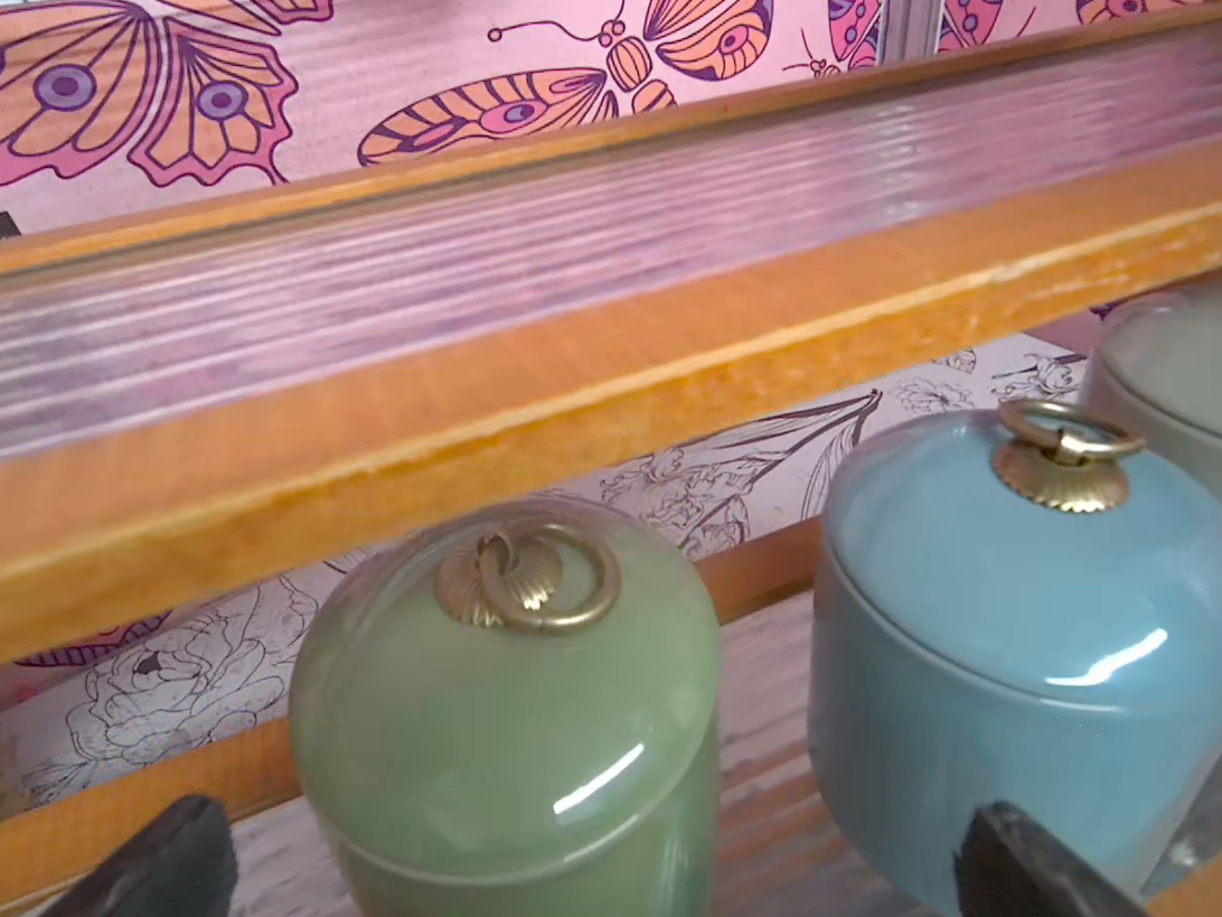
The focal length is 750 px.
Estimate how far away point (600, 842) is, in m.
0.110
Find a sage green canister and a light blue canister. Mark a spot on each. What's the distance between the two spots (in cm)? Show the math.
Sage green canister: at (505, 683), depth ≈ 11.5 cm
Light blue canister: at (1042, 589), depth ≈ 12.6 cm
Difference across the image ≈ 8.9 cm
Depth difference = 12.6 − 11.5 = 1.1 cm
Distance = √(difference across the image² + depth difference²) = √(8.9² + 1.1²) = 9.0 cm
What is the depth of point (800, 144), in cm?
14.5
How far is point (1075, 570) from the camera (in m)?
0.126
